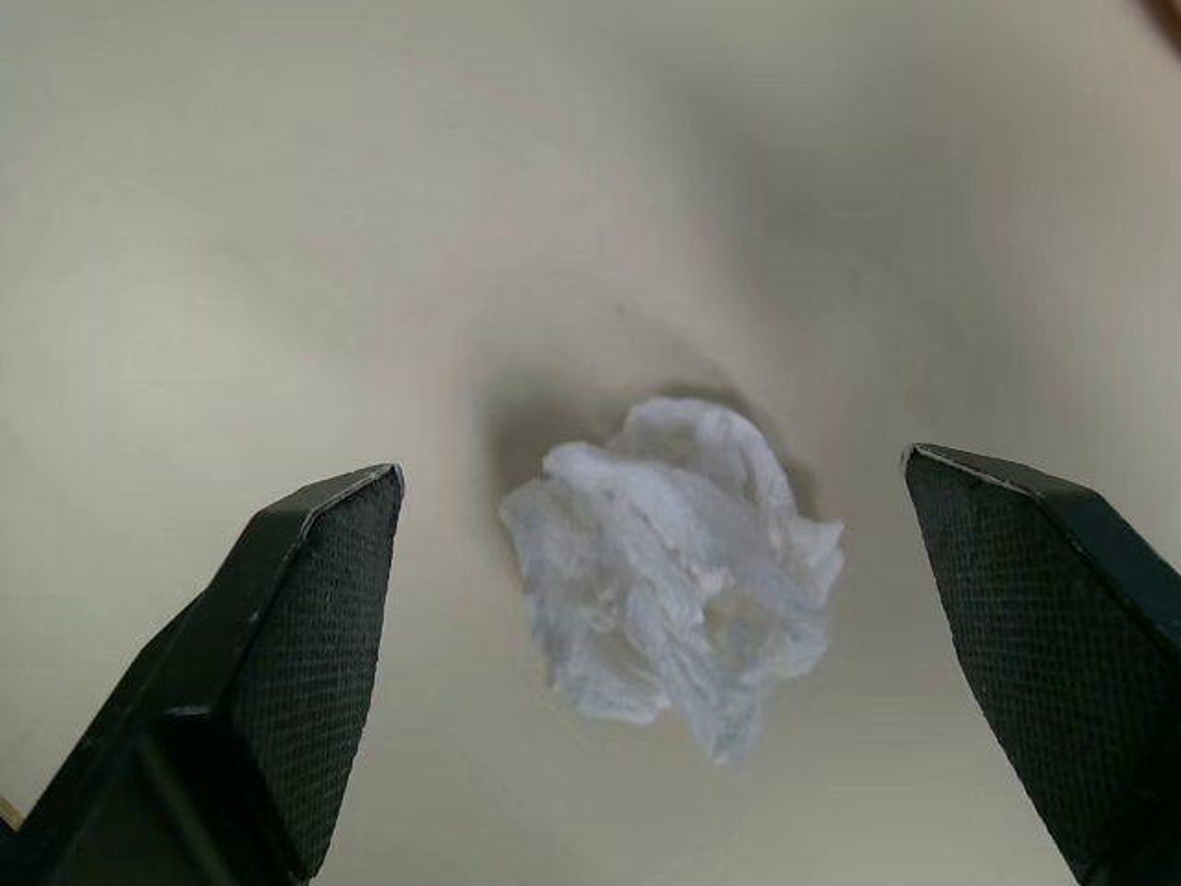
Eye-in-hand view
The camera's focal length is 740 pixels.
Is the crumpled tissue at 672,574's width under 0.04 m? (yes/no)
No
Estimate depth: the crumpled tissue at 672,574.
Roughly 0.119 m
